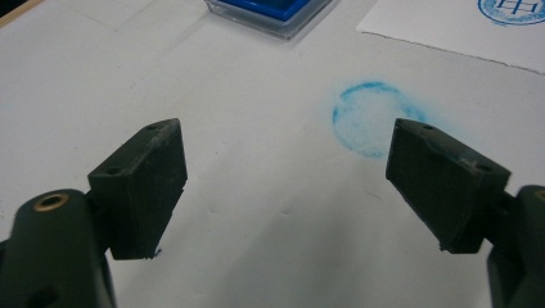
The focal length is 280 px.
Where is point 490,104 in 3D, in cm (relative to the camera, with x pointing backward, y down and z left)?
(-13.6, -2.5, -10.7)

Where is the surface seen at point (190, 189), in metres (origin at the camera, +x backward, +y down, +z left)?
(-0.145, 0.018, 0.042)

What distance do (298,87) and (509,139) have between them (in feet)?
0.348

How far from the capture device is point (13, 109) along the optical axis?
215 mm

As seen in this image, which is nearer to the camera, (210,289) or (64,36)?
(210,289)

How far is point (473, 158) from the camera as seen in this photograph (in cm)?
7.2

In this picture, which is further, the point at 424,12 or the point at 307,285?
the point at 424,12

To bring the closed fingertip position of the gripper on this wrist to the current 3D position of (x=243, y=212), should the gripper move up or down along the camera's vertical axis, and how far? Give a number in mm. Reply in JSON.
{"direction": "down", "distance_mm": 32}

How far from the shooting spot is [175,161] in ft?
0.317

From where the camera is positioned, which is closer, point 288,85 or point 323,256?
point 323,256

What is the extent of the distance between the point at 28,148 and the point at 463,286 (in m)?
0.255

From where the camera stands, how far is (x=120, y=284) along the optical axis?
0.125 m

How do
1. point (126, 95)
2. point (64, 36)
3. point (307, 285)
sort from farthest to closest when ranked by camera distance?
point (64, 36) > point (126, 95) > point (307, 285)

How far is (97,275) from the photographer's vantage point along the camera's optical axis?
49mm

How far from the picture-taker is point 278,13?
185 millimetres

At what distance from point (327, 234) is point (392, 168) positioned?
40 mm

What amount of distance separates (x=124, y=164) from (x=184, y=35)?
18.2 cm

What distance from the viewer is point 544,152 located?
11.9 cm

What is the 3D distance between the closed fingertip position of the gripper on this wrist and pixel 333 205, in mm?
40

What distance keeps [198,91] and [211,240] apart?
100 millimetres

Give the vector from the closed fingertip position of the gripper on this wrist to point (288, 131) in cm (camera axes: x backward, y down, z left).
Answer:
(-4.4, -0.8, -0.4)

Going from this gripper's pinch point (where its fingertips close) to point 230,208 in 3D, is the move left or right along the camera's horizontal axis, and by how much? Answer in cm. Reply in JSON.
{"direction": "left", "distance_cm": 2.5}

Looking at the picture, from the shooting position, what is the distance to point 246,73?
18.3cm

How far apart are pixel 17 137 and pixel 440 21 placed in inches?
11.59

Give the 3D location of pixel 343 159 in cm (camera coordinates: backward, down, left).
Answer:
(-13.6, 0.3, -3.5)

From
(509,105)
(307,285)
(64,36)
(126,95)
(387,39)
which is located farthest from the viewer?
(64,36)

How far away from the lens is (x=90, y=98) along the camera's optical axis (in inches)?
8.01
